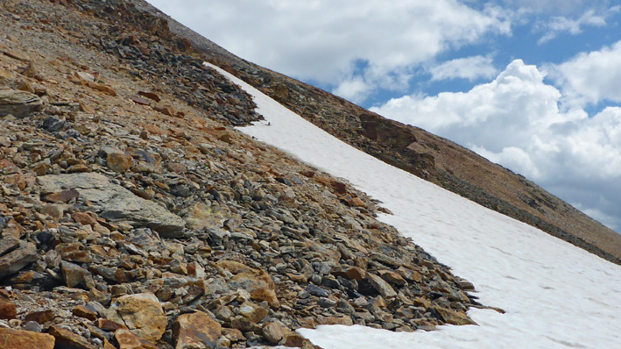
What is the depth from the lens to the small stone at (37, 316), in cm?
514.5
